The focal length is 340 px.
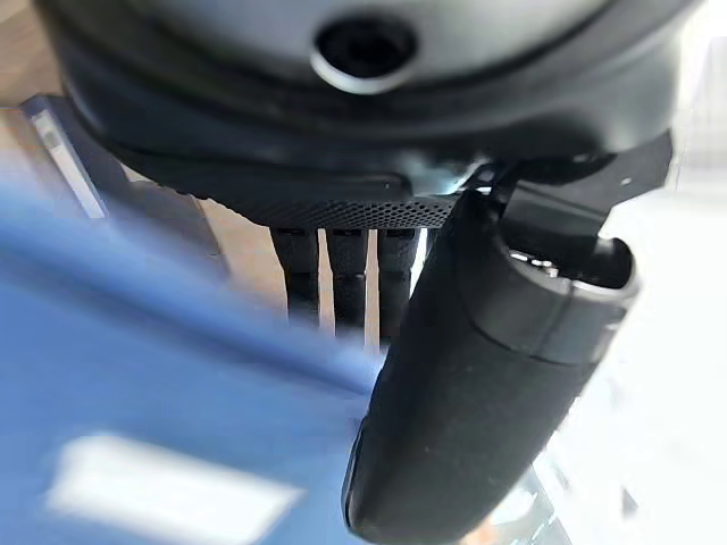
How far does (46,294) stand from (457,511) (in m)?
0.134

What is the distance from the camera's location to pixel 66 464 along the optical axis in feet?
0.461

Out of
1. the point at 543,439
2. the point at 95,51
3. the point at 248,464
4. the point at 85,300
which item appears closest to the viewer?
the point at 95,51

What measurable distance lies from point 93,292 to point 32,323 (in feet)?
0.098

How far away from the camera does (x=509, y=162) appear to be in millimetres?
55

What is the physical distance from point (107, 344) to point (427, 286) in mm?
122

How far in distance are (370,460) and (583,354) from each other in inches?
2.13

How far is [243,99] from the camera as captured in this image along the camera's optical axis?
0.048 meters

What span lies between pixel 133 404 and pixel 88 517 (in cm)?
6.9

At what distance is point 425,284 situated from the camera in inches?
2.59

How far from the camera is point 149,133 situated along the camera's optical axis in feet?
0.182

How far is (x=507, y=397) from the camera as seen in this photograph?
63mm

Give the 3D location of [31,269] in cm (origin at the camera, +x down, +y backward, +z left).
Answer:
(-0.4, -8.9, 9.0)

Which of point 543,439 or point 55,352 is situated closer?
point 543,439

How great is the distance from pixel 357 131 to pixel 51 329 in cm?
13.1

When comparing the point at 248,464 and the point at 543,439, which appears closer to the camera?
the point at 543,439

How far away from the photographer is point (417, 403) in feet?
0.228

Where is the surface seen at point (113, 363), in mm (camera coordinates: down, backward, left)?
(29, -126, 98)

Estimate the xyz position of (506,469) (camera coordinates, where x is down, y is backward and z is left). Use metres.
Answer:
(0.039, -0.073, -0.027)

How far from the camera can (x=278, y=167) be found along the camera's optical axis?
61 millimetres

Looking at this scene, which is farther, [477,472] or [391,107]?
[477,472]

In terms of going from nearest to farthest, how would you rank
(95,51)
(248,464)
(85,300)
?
(95,51), (85,300), (248,464)

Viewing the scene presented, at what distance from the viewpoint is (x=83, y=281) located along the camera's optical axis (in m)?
0.097
